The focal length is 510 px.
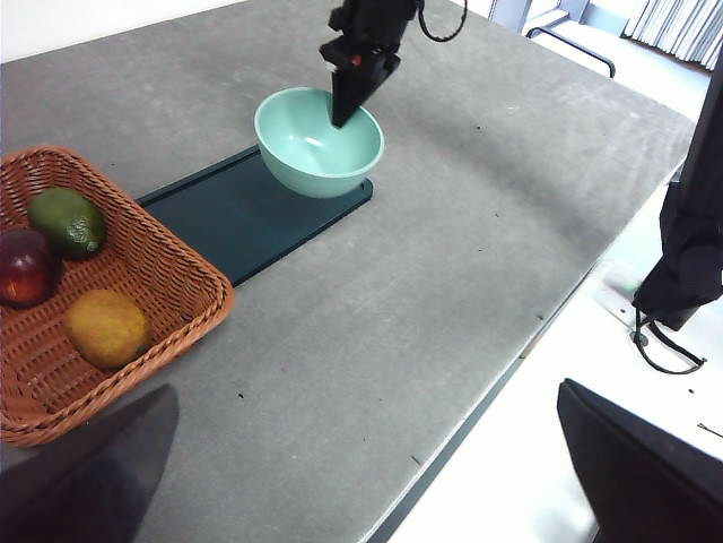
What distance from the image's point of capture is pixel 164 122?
0.682 metres

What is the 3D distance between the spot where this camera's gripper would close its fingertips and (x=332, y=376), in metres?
0.354

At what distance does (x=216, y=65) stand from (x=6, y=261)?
0.490 m

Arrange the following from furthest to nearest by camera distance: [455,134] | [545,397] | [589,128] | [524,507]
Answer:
[589,128] > [455,134] > [545,397] > [524,507]

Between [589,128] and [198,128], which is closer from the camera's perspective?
[198,128]

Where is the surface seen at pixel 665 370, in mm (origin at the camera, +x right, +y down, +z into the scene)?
(300, 100, 523)

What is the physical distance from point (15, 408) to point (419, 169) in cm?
51.9

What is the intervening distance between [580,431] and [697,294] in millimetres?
492

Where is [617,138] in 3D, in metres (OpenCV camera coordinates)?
(0.395, -0.213, 0.825)

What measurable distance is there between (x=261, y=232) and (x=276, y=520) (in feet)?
0.993

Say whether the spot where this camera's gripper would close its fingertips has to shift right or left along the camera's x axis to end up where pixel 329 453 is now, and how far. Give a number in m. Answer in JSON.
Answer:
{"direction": "left", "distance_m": 0.035}

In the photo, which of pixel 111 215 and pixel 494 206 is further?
pixel 494 206

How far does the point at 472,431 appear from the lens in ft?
1.503

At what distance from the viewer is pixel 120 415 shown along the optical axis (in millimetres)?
104

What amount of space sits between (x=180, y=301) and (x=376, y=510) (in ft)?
0.824

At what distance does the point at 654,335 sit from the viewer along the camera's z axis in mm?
549

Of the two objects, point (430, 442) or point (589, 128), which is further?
point (589, 128)

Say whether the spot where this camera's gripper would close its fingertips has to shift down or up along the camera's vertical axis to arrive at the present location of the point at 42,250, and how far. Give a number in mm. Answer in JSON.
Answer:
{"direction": "up", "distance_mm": 48}

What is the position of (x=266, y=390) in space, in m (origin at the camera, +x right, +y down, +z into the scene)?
(-0.091, 0.104, 0.450)

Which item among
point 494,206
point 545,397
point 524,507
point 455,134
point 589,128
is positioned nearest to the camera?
point 524,507

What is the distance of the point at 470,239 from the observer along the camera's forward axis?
24.39 inches

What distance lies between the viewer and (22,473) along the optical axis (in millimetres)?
83

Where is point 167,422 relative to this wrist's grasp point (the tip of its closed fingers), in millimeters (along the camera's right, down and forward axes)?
(-47, 5, -6)

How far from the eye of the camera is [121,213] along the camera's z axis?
48.9 centimetres

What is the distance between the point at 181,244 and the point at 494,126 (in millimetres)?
534

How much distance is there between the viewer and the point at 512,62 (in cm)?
95.3

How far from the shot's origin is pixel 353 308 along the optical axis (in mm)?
524
